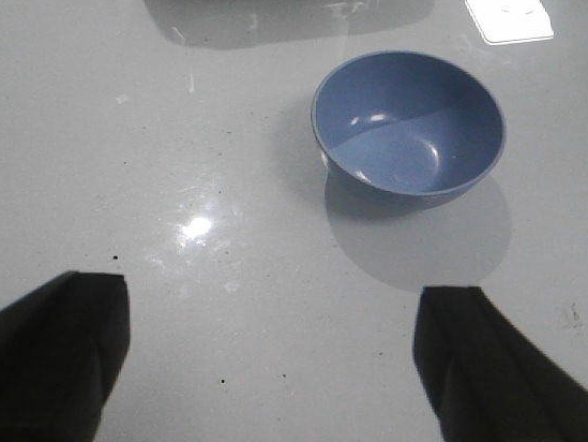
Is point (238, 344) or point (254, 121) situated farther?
point (254, 121)

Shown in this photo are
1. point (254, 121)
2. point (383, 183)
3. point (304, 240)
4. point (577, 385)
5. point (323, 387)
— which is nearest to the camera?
point (577, 385)

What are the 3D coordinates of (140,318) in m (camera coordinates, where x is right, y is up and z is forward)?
(-0.101, -0.064, 0.347)

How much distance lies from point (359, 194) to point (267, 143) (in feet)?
0.336

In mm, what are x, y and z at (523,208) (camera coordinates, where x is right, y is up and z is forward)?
(170, 9, 398)

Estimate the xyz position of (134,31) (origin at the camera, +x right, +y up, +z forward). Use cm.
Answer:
(-15.3, 18.1, 49.4)

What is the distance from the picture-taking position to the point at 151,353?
0.336 metres

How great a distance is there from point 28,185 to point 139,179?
0.085 m

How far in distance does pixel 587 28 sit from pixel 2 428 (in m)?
0.578

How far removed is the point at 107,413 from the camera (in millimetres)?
316

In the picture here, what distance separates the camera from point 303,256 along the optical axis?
1.226 ft

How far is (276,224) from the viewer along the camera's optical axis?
1.269 feet

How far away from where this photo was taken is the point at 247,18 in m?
0.507

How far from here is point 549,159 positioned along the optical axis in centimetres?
42.4

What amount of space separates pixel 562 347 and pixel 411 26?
1.037 ft

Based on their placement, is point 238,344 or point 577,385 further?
point 238,344

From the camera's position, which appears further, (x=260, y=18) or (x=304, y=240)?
(x=260, y=18)

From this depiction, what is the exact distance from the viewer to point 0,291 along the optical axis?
0.355 metres

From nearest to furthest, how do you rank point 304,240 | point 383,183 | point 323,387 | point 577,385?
point 577,385 < point 323,387 < point 304,240 < point 383,183

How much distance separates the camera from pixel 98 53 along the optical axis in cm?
47.8

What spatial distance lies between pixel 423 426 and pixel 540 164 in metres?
0.226

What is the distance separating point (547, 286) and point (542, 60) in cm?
22.9

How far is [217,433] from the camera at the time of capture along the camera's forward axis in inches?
12.34
